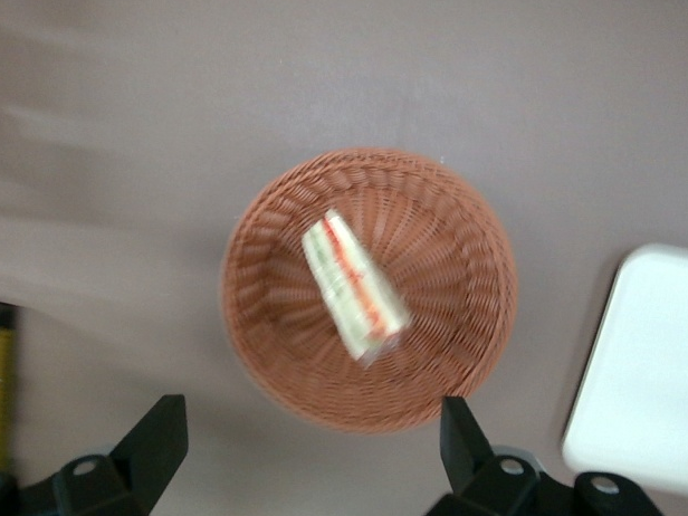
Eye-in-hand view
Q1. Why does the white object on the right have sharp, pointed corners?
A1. Its corners aren't sharp; they're rounded.

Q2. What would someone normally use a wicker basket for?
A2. It's normally used for holding or serving things such as bread, fruit or snacks.

Q3. So which is further, the surface at column 145, row 341 or the surface at column 464, row 56?
A3. surface at column 145, row 341

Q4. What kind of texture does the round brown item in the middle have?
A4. It has a woven wicker texture, with strands radiating out from the center.

Q5. distance from camera to the cream tray at column 649, row 369 (cm)? Leave out the unit.
A5. 47.6

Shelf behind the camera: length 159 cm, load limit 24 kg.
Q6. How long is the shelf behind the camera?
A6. 159 cm

Q7. Note to self: check how much farther the round reddish-brown wicker basket at column 480, row 324 is from the camera than the sandwich at column 351, row 286. Measure in cm. Leave out the unit.
A7. 6.1

